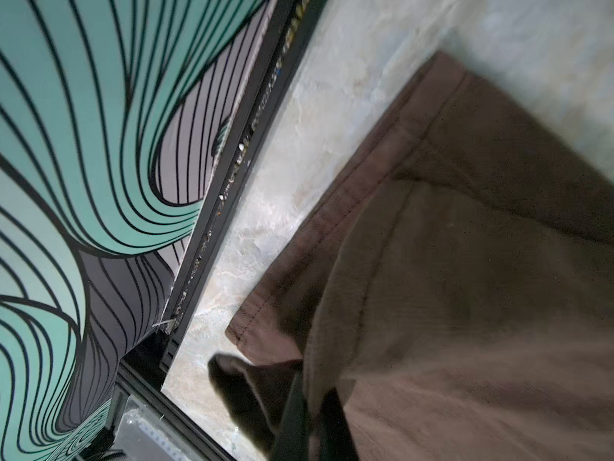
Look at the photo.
In camera coordinates, the surface at <307, 186> has a depth of 5.7 inches.
Between the surface at <198, 436> and the surface at <484, 415>, the one lying at greater depth is the surface at <198, 436>.
The surface at <15, 259> sits 5.3 inches from the camera.
From the viewpoint of this photo, the surface at <91, 143> is 5.1 inches away.
